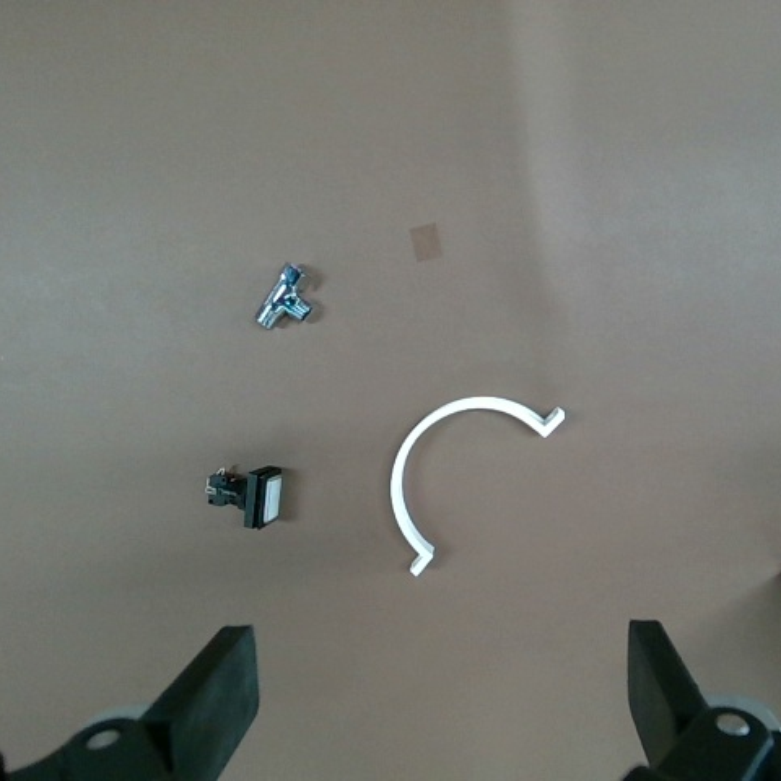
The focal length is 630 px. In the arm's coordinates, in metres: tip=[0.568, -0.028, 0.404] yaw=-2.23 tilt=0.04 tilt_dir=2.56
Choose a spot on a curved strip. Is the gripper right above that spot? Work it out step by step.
Curved strip: at (482, 402)
Where the gripper would land: (472, 408)
Gap right in the picture ≈ 0.009 m
Gap up in the picture ≈ 0.005 m
Picture right, in the arm's axes = (cos(yaw), sin(yaw)) = (cos(-2.23), sin(-2.23)) = (-0.612, -0.790)
Picture up, in the arm's axes = (-sin(yaw), cos(yaw)) = (0.790, -0.612)
Move = gap right · picture right + gap up · picture up = 0.009 · (-0.612, -0.790) + 0.005 · (0.790, -0.612) = (-0.002, -0.010) m
New position = tip + move = (0.568, -0.028) + (-0.002, -0.010) = (0.566, -0.038) m
Length of the move = √((-0.002)² + (-0.010)²) = 0.010 m
Lined up (within 0.02 m)? 0.010 < 0.02, so yes
